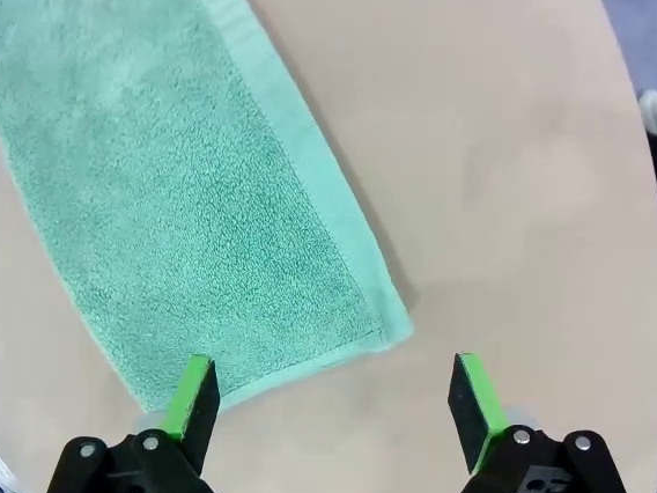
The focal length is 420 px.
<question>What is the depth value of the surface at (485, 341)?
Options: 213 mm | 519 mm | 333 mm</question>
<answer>213 mm</answer>
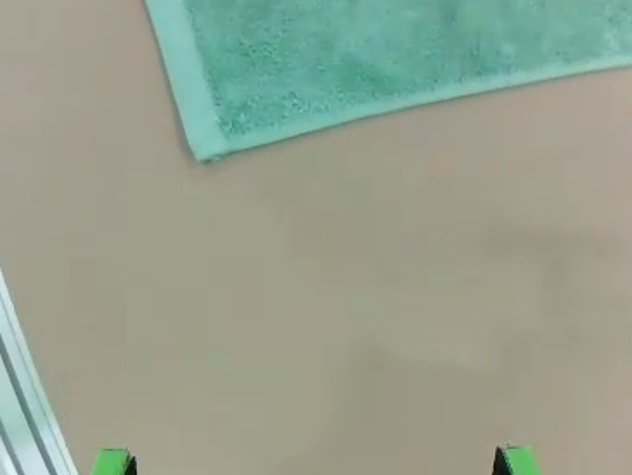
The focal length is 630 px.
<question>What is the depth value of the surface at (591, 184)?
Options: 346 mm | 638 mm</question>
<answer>346 mm</answer>
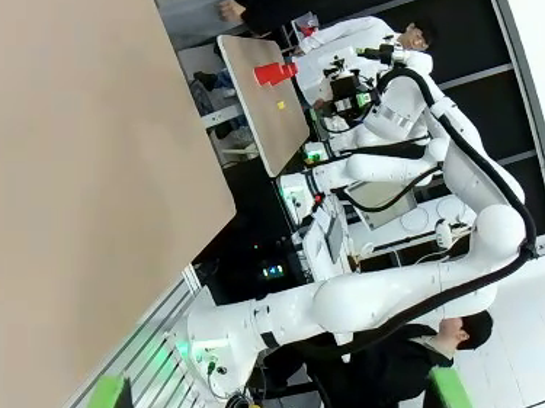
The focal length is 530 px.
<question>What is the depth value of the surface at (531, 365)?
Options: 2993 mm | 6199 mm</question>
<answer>2993 mm</answer>
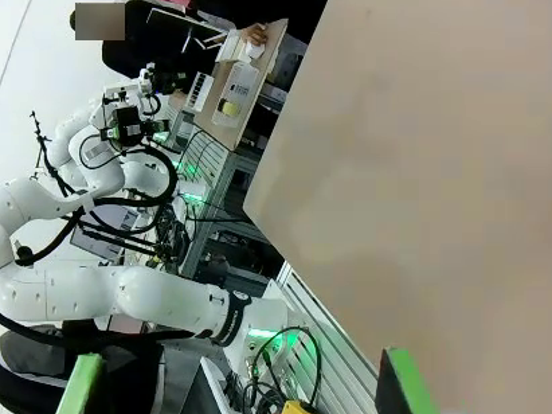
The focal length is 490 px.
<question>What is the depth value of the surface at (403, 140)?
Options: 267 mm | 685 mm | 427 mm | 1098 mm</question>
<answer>685 mm</answer>
